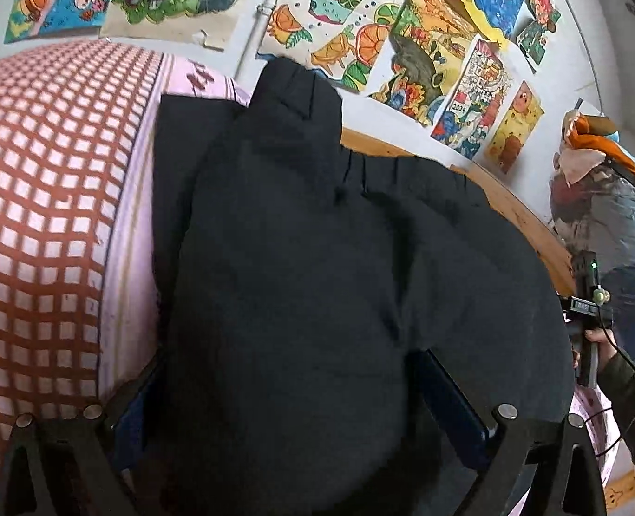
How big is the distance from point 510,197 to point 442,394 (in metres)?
0.869

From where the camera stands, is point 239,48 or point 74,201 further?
point 239,48

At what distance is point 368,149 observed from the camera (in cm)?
62.8

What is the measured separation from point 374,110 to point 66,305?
0.714 meters

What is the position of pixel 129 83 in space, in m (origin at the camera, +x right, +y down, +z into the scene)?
(-0.098, -0.095, 0.107)

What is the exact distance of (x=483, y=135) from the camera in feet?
2.645

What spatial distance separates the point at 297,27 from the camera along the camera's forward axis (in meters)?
0.426

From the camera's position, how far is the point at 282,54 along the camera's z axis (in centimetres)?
46.0

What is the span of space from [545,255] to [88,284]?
884mm

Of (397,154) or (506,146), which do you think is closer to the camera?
(397,154)

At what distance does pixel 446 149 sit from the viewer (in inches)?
31.24

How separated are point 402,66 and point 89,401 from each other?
76.4 centimetres

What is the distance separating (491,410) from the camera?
0.064 metres

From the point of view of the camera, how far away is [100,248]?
0.074 metres

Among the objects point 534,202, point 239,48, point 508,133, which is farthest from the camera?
point 534,202

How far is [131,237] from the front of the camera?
86 millimetres

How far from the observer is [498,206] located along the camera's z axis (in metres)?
0.742

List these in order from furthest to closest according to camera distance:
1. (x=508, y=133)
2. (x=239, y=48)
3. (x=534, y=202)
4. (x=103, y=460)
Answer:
(x=534, y=202) > (x=508, y=133) > (x=239, y=48) > (x=103, y=460)

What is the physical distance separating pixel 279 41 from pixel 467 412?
608 millimetres

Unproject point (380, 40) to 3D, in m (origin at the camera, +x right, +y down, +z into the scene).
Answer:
(0.150, -0.489, 0.495)

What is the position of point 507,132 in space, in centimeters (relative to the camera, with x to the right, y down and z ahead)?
(72.2, -47.8, 83.3)

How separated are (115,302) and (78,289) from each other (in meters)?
0.014

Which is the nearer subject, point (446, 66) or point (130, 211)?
point (130, 211)
